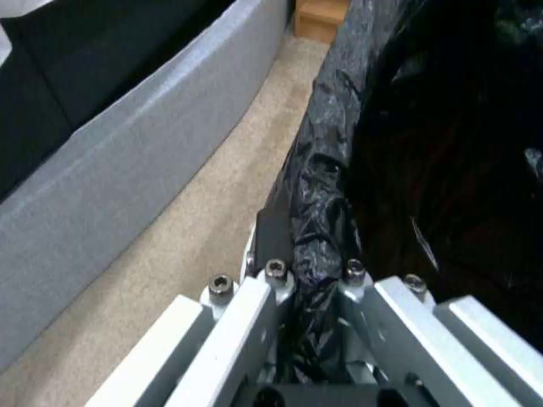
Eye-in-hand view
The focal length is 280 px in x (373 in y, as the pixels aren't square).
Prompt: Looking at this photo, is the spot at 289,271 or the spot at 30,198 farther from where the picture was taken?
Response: Probably the spot at 30,198.

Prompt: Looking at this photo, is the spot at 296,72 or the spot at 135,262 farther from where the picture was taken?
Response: Probably the spot at 296,72.

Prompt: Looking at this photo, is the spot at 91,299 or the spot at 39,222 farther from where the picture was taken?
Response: Probably the spot at 91,299.

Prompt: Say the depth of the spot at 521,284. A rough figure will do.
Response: 8in or so.

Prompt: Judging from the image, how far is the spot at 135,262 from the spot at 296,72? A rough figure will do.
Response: It comes to 22in.

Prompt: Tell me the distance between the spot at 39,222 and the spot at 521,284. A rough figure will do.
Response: I get 21in.

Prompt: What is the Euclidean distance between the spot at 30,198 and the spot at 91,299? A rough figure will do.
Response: They're about 7in apart.

